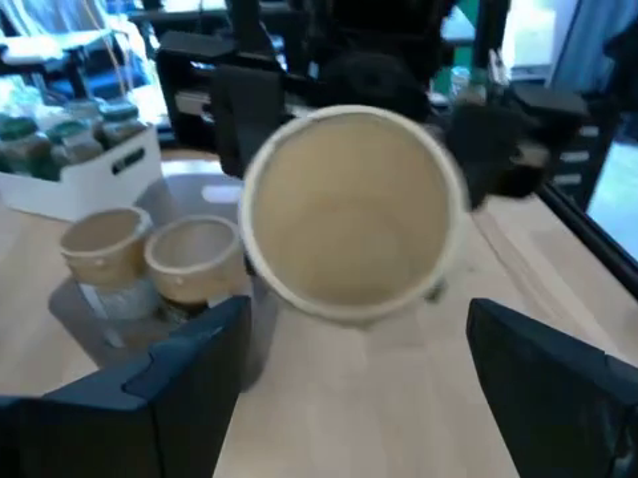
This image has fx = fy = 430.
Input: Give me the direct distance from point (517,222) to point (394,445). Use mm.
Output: They're about 287 millimeters apart.
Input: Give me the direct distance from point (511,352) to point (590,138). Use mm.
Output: They're about 729 millimeters apart.
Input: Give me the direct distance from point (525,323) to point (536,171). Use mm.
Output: They're about 137 millimeters apart.
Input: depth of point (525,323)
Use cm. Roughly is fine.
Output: Somewhere near 9 centimeters.
